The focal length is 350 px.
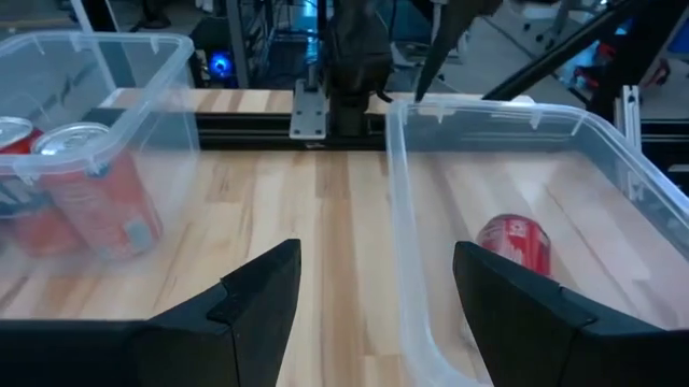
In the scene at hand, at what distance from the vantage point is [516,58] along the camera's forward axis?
3.037 metres

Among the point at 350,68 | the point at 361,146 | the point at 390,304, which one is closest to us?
the point at 390,304

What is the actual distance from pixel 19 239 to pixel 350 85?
36.7 centimetres

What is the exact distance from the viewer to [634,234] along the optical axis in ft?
1.322

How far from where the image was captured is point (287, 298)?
0.090 metres

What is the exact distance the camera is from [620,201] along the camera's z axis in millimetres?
447

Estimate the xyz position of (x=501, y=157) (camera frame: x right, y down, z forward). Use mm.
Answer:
(225, -58, 509)

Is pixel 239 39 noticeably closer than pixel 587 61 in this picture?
Yes

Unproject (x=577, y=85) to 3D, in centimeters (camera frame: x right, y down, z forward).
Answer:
(172.0, -83.4, 258.1)

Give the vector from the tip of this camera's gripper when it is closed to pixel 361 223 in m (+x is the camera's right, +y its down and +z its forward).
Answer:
(0.005, 0.011, 0.288)

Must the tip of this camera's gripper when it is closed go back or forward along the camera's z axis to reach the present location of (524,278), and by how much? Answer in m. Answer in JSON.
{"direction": "back", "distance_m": 0.032}

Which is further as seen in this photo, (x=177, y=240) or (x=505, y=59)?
(x=505, y=59)

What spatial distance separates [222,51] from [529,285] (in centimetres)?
193.9

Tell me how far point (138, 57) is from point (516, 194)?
1.629ft

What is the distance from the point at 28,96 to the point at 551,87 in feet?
10.321

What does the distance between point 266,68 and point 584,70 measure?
2327 mm

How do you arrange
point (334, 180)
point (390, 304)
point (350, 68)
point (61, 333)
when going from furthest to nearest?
point (334, 180), point (350, 68), point (390, 304), point (61, 333)

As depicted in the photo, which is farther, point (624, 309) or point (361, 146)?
point (361, 146)

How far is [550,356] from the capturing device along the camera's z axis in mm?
64

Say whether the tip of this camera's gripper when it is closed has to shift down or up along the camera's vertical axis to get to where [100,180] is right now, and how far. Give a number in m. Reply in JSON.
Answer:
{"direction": "up", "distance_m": 0.032}

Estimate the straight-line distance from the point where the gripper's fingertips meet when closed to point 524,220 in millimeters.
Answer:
250

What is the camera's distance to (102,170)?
270mm

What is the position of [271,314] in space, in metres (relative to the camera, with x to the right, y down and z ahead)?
(-0.017, 0.026, 0.077)

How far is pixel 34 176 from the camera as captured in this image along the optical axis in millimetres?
232

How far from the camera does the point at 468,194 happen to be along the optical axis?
445 millimetres

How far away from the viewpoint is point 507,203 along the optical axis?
0.434 metres

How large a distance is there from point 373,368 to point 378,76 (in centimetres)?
33.1
